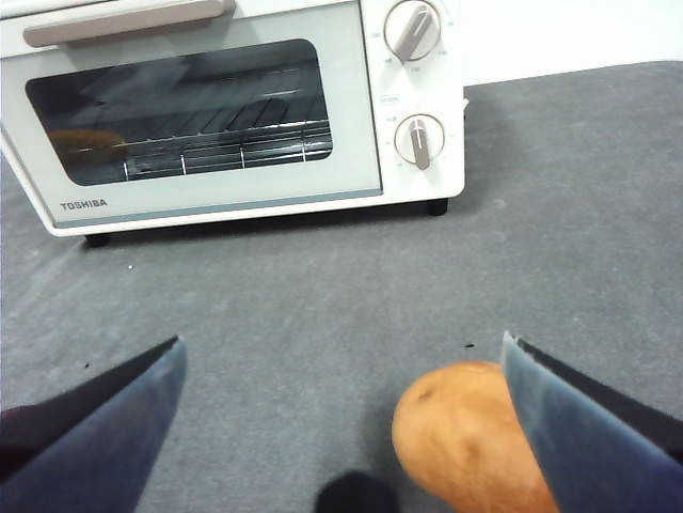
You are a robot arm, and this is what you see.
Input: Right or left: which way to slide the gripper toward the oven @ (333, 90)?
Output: left
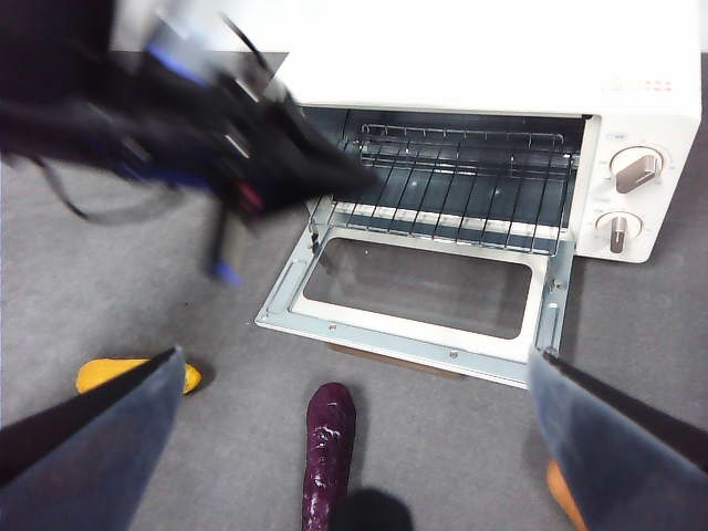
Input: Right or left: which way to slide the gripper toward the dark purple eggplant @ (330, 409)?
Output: left
